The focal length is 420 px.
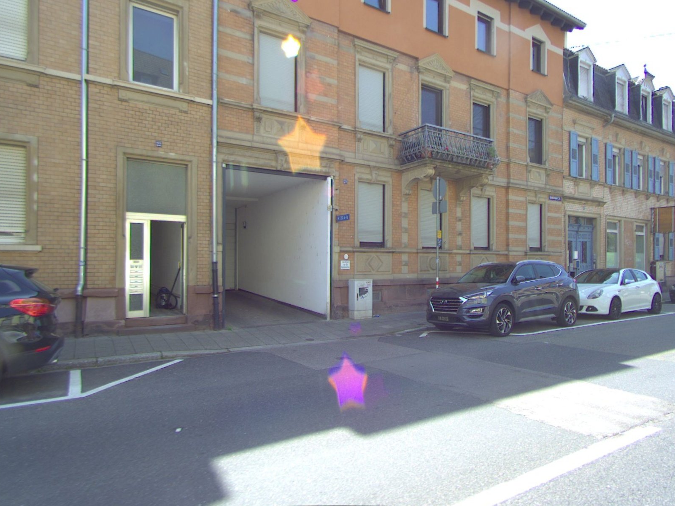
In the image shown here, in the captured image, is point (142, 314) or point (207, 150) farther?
point (207, 150)

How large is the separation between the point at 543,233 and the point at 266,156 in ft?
38.8

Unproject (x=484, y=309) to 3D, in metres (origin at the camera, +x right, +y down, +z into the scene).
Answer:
(3.12, 1.15, 8.74)

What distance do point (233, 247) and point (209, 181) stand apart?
8.69 m

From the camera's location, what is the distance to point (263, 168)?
34.1 feet

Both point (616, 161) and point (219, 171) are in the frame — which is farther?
point (616, 161)

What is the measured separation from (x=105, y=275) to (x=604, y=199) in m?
20.4

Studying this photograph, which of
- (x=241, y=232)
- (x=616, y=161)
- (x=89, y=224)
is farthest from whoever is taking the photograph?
(x=616, y=161)

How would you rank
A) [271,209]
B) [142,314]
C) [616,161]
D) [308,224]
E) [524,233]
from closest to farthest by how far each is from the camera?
[142,314] < [308,224] < [271,209] < [524,233] < [616,161]

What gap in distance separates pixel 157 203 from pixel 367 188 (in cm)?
583

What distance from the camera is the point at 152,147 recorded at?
8.94 metres

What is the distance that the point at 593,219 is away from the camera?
1854 cm

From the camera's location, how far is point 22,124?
790cm

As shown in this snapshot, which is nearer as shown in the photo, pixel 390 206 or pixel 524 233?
pixel 390 206

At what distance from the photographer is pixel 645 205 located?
21.3 meters

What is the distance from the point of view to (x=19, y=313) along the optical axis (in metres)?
4.86

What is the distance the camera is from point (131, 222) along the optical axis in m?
8.90

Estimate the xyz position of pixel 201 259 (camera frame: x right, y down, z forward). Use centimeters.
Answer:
(-309, 14, 951)

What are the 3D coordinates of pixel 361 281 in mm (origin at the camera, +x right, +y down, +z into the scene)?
(675, 770, 11480)

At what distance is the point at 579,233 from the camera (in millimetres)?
18400

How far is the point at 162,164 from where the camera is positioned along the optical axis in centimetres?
928

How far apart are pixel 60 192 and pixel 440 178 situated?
10.4 metres

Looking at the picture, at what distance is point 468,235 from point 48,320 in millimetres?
12407
